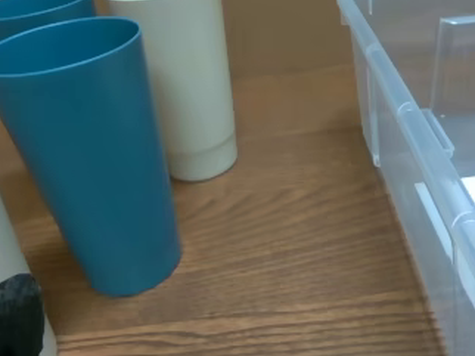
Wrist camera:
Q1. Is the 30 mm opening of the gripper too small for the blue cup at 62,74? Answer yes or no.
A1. yes

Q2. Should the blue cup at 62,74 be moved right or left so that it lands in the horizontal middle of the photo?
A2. right

